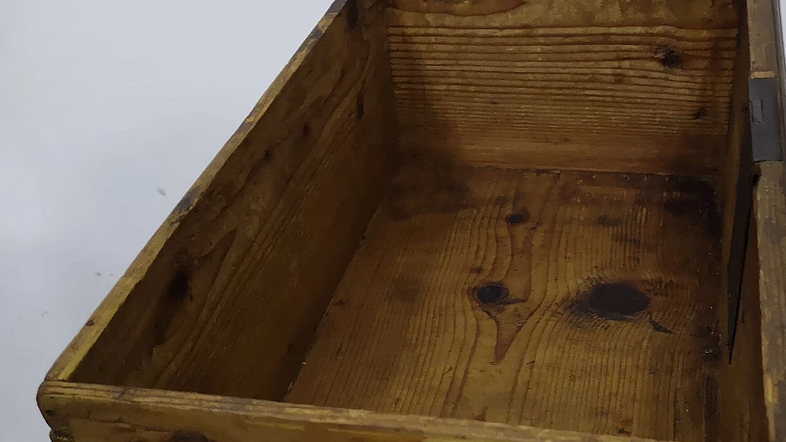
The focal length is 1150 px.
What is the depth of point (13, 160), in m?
1.096
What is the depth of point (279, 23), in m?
1.001
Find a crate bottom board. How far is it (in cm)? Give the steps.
Pixel: (532, 304)
Opposite edges: (328, 308), (717, 301)
Apparent span = √((717 - 328)² + (308 - 301)²) = 389 px
Actual span ≈ 26.5 cm
Depth = focal length × actual span / apparent span = 1150 × 26.5 / 389 = 78.3 cm
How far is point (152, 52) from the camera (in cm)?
102.6
